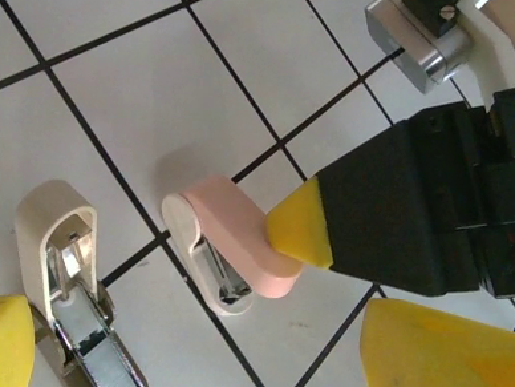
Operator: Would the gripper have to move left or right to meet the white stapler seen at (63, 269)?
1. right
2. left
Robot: 2.
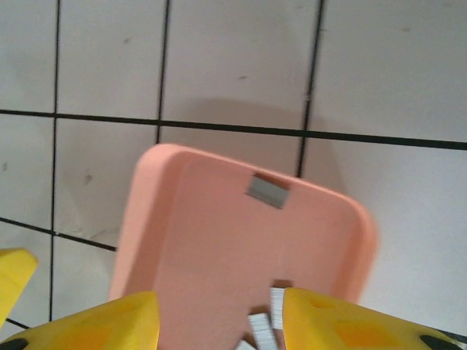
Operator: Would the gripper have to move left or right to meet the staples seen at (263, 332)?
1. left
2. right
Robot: 2.
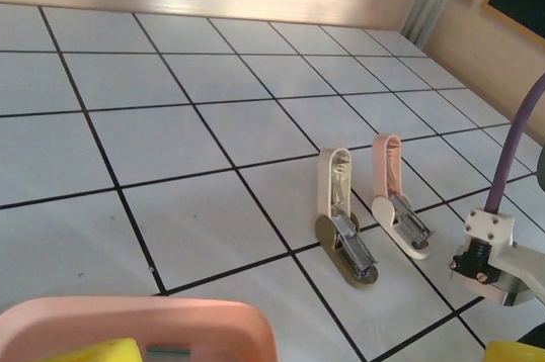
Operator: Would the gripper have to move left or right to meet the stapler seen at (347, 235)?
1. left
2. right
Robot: 2.
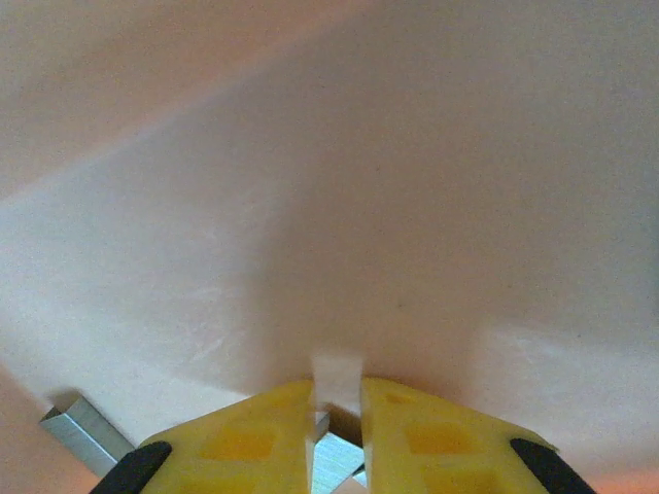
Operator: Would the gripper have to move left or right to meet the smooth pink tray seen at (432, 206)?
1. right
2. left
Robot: 1.
